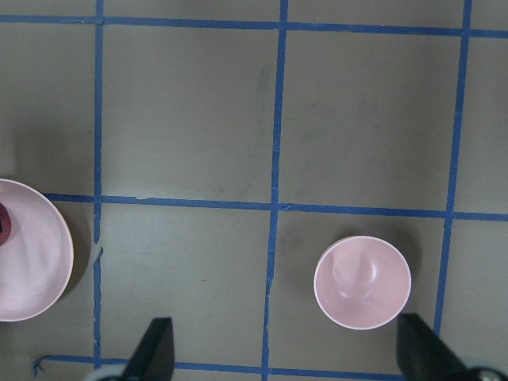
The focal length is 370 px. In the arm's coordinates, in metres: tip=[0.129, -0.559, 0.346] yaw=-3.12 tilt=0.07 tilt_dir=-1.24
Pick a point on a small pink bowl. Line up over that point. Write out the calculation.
Small pink bowl: pixel (362, 277)
Spot straight below the gripper: (272, 223)
Offset right in the picture ~ 0.122 m
Offset up in the picture ~ -0.078 m
Picture right, in the arm's axes = (cos(yaw), sin(yaw)) = (cos(-3.12), sin(-3.12)) = (-1.000, -0.022)
Picture up, in the arm's axes = (-sin(yaw), cos(yaw)) = (0.022, -1.000)
Move = offset right * picture right + offset up * picture up = 0.122 * (-1.000, -0.022) + (-0.078) * (0.022, -1.000) = (-0.124, 0.075) m
Target = tip + move = (0.129, -0.559) + (-0.124, 0.075) = (0.005, -0.484) m
Distance to move = sqrt((-0.124)**2 + 0.075**2) = 0.145 m
Lined up already (within 0.02 m)? 0.145 >= 0.02, so no
